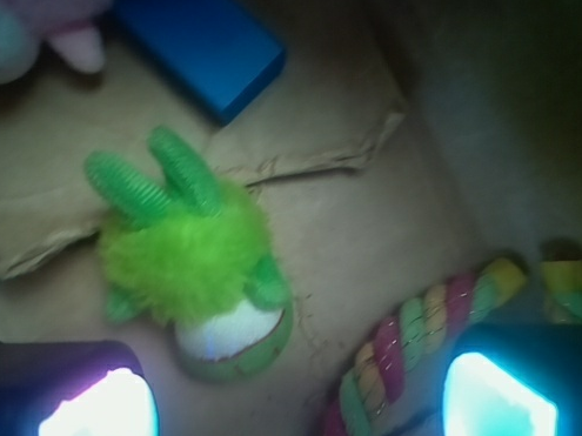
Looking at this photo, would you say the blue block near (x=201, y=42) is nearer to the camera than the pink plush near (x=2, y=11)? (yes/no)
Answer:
no
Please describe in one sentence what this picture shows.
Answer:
A green plush toy with fuzzy fur lies on a brown cardboard-like surface, near a blue block, a braided multicoloured rope and part of a pink plush item, with two brightly lit gripper fingers at the bottom edge.
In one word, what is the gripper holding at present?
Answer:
Nothing
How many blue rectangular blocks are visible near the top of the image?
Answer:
One block
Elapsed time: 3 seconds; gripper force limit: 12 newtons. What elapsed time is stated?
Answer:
3 seconds
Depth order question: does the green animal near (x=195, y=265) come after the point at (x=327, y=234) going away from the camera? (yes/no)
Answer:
no
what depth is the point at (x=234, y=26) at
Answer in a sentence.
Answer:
The point at (x=234, y=26) sits 12.6cm from the camera.
